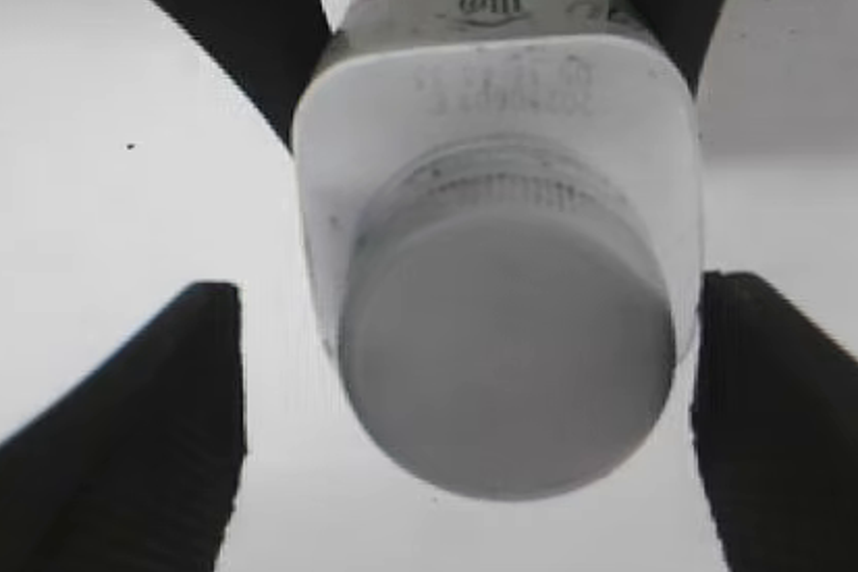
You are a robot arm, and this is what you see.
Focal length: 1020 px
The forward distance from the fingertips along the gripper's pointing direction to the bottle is 0.4 in.
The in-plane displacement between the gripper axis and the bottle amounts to 0.1 in right and 0.8 in up.
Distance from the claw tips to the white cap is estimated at 0.4 in.
